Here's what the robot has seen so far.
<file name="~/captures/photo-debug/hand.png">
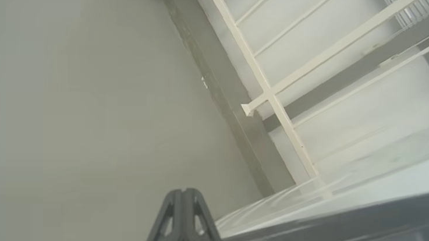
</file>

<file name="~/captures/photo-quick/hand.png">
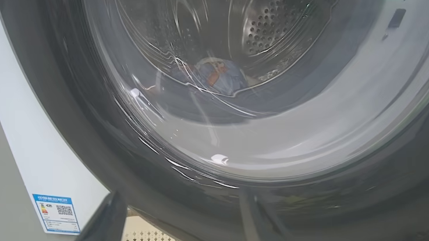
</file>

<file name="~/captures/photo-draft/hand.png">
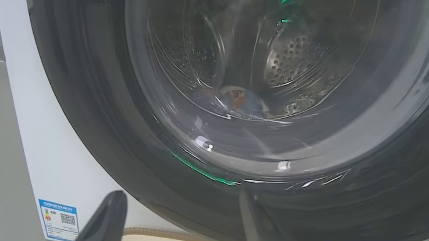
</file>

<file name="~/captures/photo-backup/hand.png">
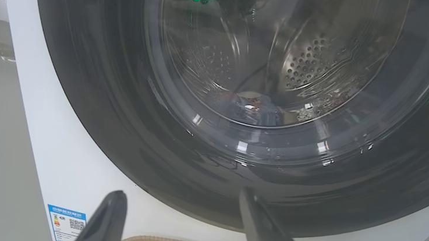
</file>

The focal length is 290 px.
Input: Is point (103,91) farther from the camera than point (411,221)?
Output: no
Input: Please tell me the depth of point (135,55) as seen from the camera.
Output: around 11.8 inches
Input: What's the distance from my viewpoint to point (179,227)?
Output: around 16.6 inches
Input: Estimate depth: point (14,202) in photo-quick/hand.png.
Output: around 21.7 inches
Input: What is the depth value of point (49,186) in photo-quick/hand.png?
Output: around 16.6 inches
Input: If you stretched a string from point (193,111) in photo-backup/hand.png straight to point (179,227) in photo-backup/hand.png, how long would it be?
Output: around 7.6 inches
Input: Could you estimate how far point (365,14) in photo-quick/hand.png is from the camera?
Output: around 13.2 inches
